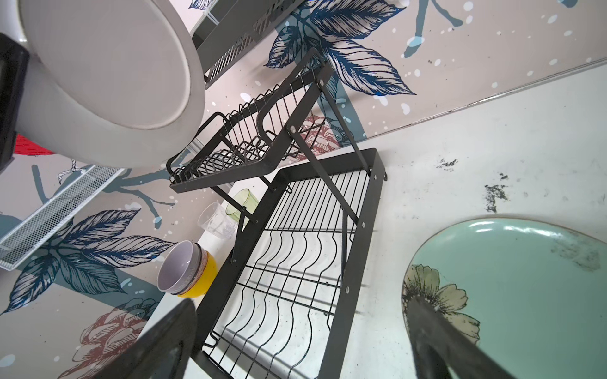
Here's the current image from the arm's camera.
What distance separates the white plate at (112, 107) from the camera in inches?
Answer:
7.2 inches
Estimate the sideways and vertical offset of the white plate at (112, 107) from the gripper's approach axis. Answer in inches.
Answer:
left by 6.4 inches; up by 2.4 inches
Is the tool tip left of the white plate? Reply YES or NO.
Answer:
NO
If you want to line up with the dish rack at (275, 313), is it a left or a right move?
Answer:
left
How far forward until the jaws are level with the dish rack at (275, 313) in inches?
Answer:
7.0 inches
